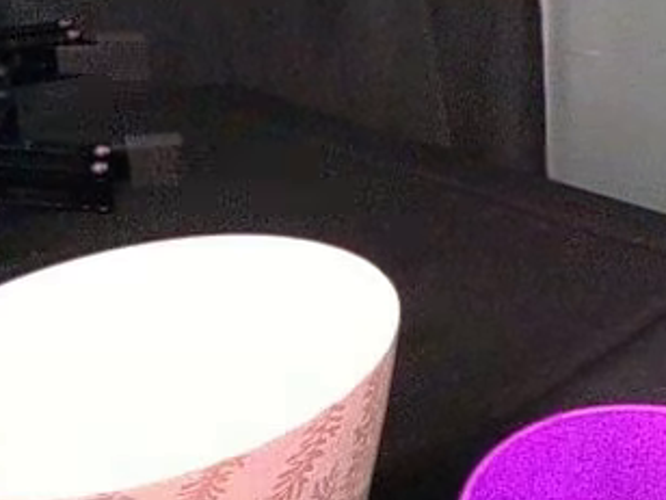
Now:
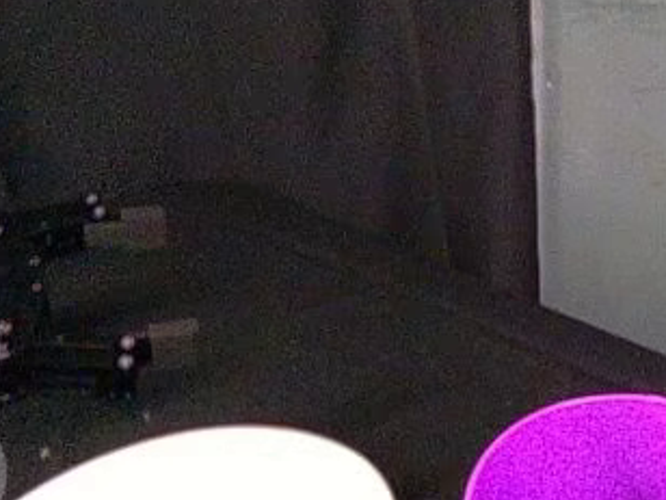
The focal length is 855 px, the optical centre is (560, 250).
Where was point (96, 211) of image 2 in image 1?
[69, 33]
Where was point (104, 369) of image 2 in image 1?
[77, 178]
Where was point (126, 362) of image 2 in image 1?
[100, 168]
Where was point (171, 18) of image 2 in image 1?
out of view
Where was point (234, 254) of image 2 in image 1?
[229, 144]
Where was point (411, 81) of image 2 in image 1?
out of view
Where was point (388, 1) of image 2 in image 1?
out of view
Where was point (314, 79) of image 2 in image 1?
out of view
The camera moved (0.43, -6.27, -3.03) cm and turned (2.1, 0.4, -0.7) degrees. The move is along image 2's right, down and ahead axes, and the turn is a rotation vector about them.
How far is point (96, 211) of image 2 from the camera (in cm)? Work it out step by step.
Same point in image 1: (69, 33)
Lens distortion: small
Corrected for the turn = (69, 33) rotated by (-2.1, -0.4, 0.7) degrees = (68, 59)
Disparity in y = 59 - 211 = -152 px
Pixels from centre = 59 - 250 = -191 px
Depth = (focal length * move down - pixels from centre * move ahead) / disparity = (855 * (-6.27) - (-191) * (-3.03)) / (-152) = (-5360.85 - 578.73) / (-152) = -5939.58 / (-152) = 39.1 cm
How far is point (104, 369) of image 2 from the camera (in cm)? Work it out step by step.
Same point in image 1: (77, 178)
Lens distortion: small
Corrected for the turn = (77, 178) rotated by (-2.1, -0.4, 0.7) degrees = (71, 203)
Disparity in y = 203 - 369 = -166 px
Pixels from centre = 203 - 250 = -47 px
Depth = (focal length * move down - pixels from centre * move ahead) / disparity = (855 * (-6.27) - (-47) * (-3.03)) / (-166) = (-5360.85 - 142.41) / (-166) = -5503.26 / (-166) = 33.2 cm
